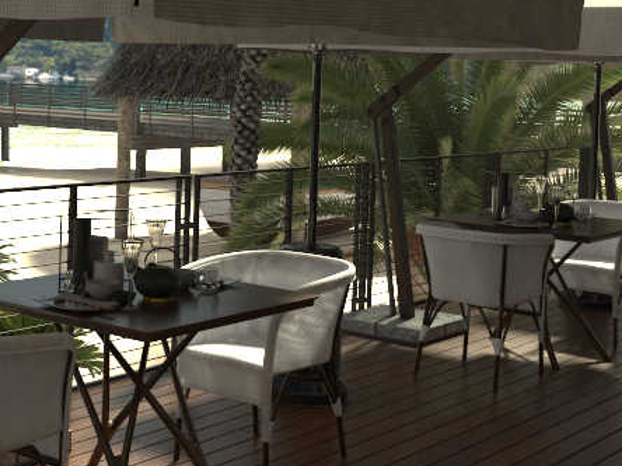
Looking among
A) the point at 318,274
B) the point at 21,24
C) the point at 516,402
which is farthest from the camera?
the point at 516,402

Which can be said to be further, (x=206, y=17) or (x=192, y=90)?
(x=192, y=90)

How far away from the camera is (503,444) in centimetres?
549

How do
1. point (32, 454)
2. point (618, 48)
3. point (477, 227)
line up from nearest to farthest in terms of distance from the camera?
point (32, 454)
point (618, 48)
point (477, 227)

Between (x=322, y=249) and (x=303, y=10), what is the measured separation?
2800mm

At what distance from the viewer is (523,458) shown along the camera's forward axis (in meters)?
5.31

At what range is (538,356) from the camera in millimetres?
7216

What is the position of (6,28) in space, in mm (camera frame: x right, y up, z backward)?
(-1154, 772, -4588)

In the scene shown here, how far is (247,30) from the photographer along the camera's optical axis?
5.45 metres

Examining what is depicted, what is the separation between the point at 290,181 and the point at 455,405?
5.72 ft

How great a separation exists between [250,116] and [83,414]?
29.0 feet

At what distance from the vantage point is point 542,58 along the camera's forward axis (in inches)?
327

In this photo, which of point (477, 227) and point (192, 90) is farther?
point (192, 90)

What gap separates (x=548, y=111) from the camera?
13.7 meters

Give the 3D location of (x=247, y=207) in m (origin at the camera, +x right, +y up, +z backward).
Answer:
(-0.66, 0.26, -12.93)

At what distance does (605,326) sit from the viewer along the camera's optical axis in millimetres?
8161

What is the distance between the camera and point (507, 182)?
7.17m

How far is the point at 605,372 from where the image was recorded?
22.6 ft

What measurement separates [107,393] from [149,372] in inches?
73.6

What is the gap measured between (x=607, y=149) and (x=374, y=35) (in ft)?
18.7

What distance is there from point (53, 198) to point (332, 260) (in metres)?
28.4

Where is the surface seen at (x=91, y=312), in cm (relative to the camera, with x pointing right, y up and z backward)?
(-71, -26, -402)

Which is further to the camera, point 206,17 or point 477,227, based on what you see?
point 477,227
